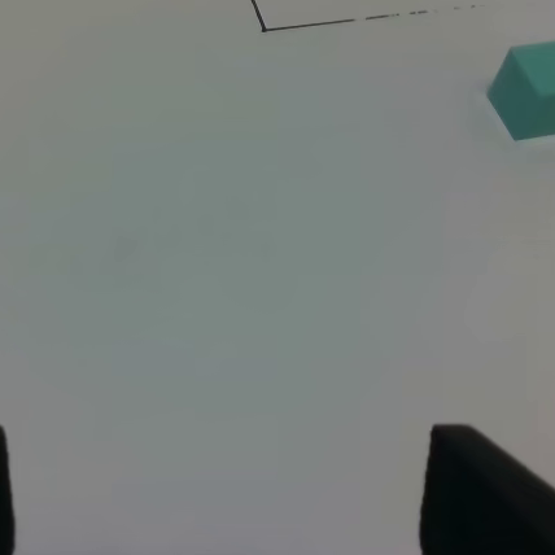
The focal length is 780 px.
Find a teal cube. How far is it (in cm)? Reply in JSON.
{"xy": [543, 88], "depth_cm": 46.2}
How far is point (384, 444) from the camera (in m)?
0.368
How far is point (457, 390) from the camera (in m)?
0.386
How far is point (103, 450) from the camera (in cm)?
35.7
